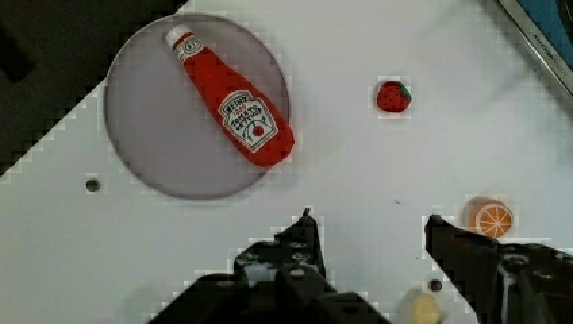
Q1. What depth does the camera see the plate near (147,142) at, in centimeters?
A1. It's about 53 centimeters away.

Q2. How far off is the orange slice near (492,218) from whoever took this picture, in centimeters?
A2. 56 centimeters from the camera.

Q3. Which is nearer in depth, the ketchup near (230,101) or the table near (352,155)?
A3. The ketchup is nearer.

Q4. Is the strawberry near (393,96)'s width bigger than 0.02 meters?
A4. Yes.

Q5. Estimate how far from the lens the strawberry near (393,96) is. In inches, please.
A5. Roughly 22 inches from the viewpoint.

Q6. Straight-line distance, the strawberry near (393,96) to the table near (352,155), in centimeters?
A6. 10 centimeters or so.

